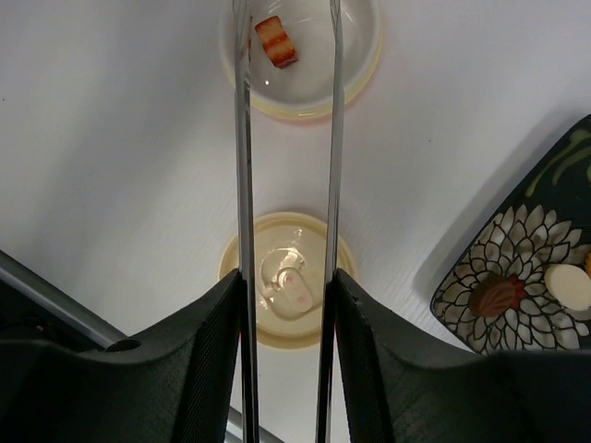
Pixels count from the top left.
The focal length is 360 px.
[request] Taking the top-left corner as the origin, which would have the minimum y pixel coordinate, the food seen at (280, 50) or the cream round lid seen at (290, 239)?
[reply] The food.
[request] To look directly at the black floral plate seen at (538, 230), should a person sharing the camera's viewpoint turn left or right?
[reply] Right.
[request] If each object's y is its pixel distance from the top edge of the image, which is farther from zero, the cream round lid seen at (290, 239) or the food seen at (280, 50)?
[reply] The cream round lid.
